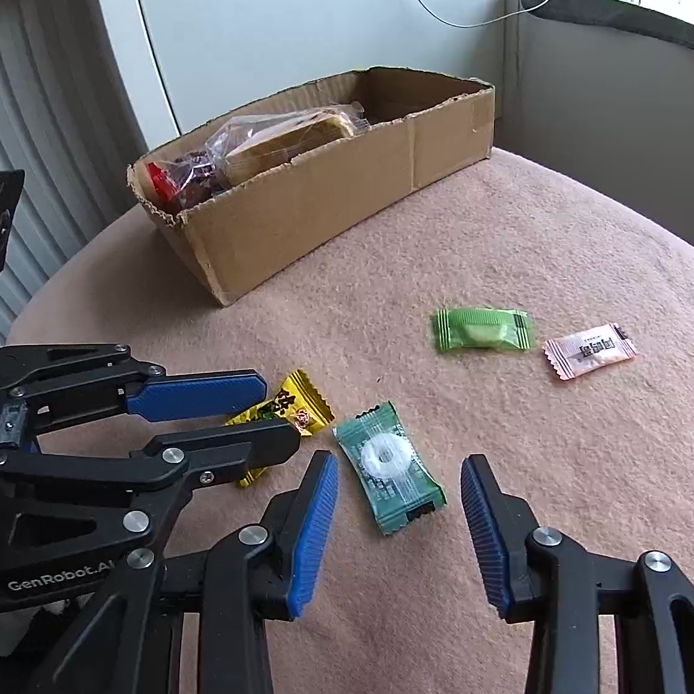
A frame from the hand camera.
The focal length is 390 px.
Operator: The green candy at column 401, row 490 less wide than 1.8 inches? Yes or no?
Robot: Yes.
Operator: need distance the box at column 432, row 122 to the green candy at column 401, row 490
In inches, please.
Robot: ~8.6 inches.
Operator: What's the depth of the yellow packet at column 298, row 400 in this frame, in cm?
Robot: ~15.4 centimeters.
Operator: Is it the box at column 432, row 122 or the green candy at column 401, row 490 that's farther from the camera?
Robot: The box.
